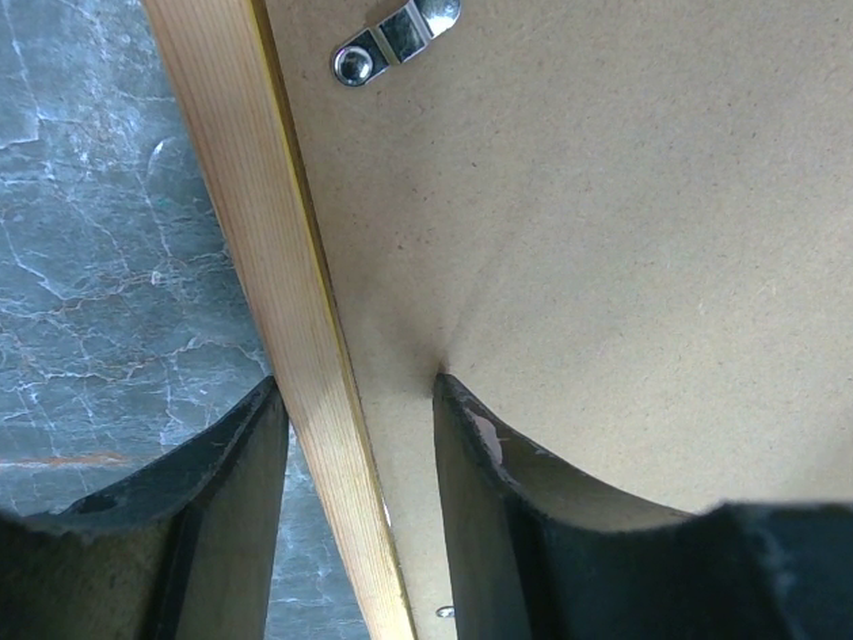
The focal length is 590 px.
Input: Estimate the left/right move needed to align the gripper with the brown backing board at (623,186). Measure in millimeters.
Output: 59 mm to the right
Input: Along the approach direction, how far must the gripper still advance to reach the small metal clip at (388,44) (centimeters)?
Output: 2.5 cm
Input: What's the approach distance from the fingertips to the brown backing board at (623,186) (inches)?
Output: 1.0 in
